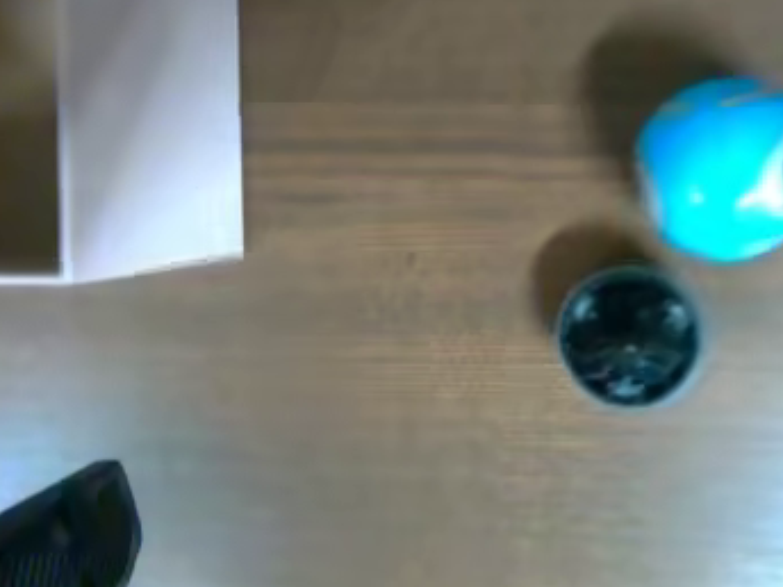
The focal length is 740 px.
**If a spotlight crossed the photo starting at the left edge, would it light the blue ball @ (731, 167) after or before lighting the centre? Answer in JSON.**
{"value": "after"}

**Nudging the dark ball @ (629, 335) so it sits nearer the image's vertical centre line means moving it which way, left or right? Answer in JSON.**
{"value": "left"}

**Scanning upward from the bottom edge of the image, which of the dark ball @ (629, 335) or the blue ball @ (731, 167) do you hit first? Answer in JSON.**
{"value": "the dark ball"}

**If you cropped rows off the top of the photo one at a time, which of the blue ball @ (731, 167) or the dark ball @ (629, 335) would disappear first? Answer in JSON.**
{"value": "the blue ball"}

